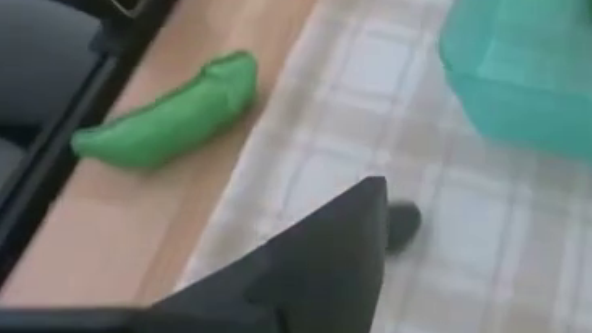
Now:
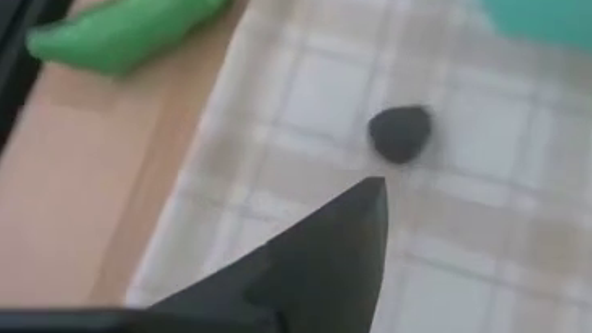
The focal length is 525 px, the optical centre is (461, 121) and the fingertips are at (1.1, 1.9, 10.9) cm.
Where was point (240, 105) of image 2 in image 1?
[250, 199]
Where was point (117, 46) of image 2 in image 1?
[148, 145]
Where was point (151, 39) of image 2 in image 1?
[176, 141]
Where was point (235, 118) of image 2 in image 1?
[245, 210]
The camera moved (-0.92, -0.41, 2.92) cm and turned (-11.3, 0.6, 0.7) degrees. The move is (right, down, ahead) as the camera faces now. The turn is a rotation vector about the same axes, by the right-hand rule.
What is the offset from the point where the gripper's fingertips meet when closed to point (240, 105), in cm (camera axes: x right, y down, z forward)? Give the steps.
Same point in image 1: (250, 199)
Lens distortion: small
Without the rotation = (250, 199) rotated by (11.3, -0.6, -0.7) degrees = (246, 98)
Shift in y = 98 − 105 = -7 px, too small to triangulate
Estimated depth ≈ 22.9 cm
Right of the camera = (x − centre x) × depth ÷ focal length = (240 − 461) × 22.9 ÷ 525 = -9.6 cm
Down from the camera = (y − centre y) × depth ÷ focal length = (105 − 121) × 22.9 ÷ 525 = -0.7 cm
From the fingertips = (right, down, depth) − fingertips = (-9.6, -0.7, 22.9) − (1.1, 1.9, 10.9) = (-10.7, -2.6, 12.0) cm
Between the fingers? no
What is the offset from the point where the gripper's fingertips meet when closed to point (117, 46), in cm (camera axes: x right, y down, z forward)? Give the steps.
Same point in image 1: (148, 145)
Lens distortion: small
Without the rotation = (148, 145) rotated by (11.3, -0.6, -0.7) degrees = (137, 45)
Shift in x = 137 − 117 = 20 px
Pixels from centre = 137 − 461 = -324 px
Depth = (focal length × move right − pixels from centre × move ahead) ÷ shift = (525 × (-0.92) − (-324) × 2.92) ÷ 20 = (-483 − (-946.08)) ÷ 20 = 463.08 ÷ 20 = 23.2 cm
Right of the camera ≈ -15.4 cm
Down from the camera ≈ -3.3 cm
From the fingertips = (right, down, depth) − fingertips = (-15.4, -3.3, 23.2) − (1.1, 1.9, 10.9) = (-16.5, -5.2, 12.3) cm
Between the fingers? no
